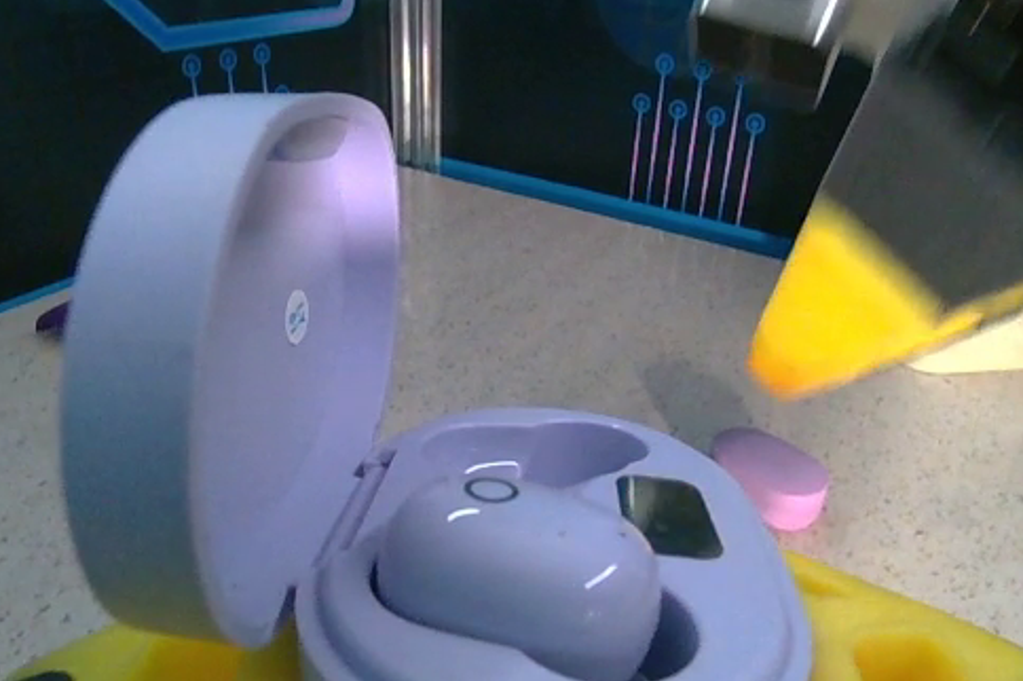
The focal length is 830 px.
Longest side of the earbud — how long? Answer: 20 mm.
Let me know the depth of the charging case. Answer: 62 mm.
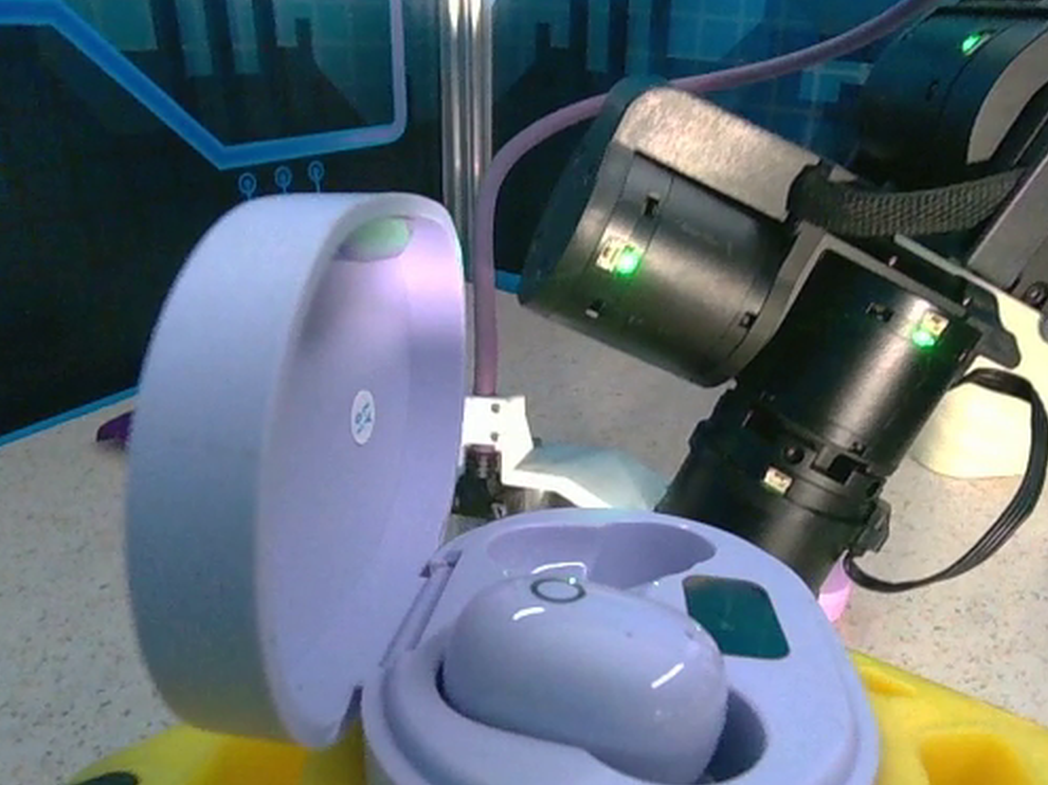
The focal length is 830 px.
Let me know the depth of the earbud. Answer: 55 mm.
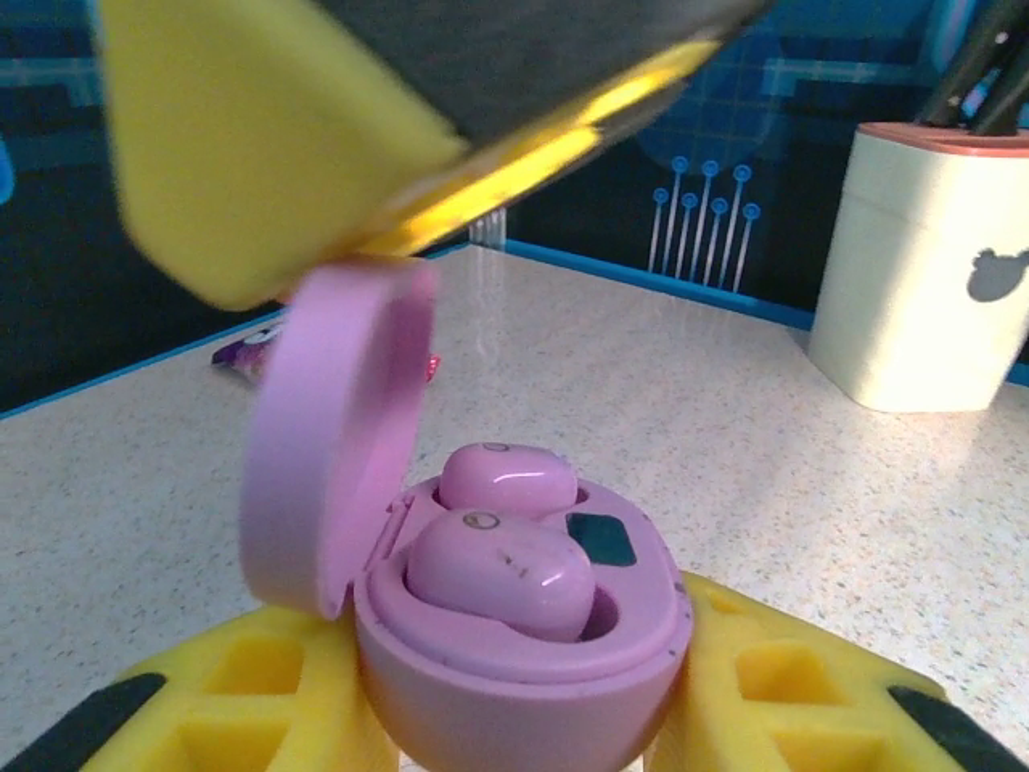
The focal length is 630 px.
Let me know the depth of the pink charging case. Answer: 56 mm.
